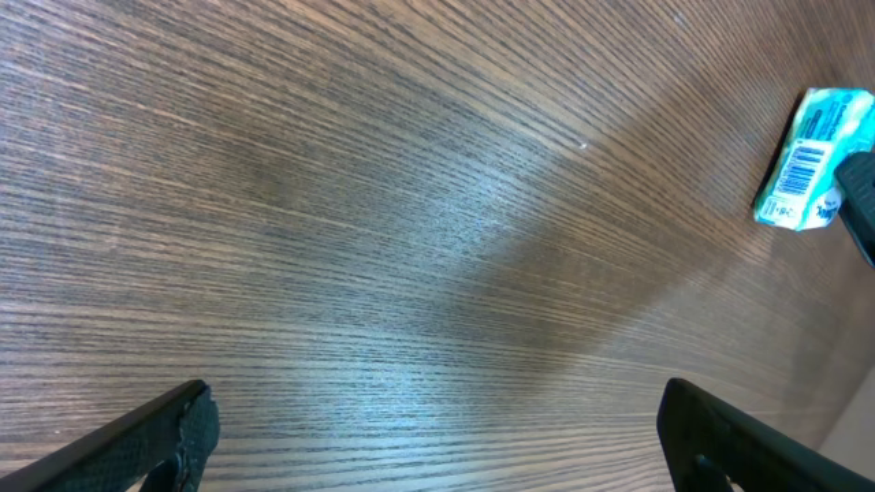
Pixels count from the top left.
fingers to the barcode at [807, 157] how far
A. 12.0 centimetres
B. 25.6 centimetres
B.
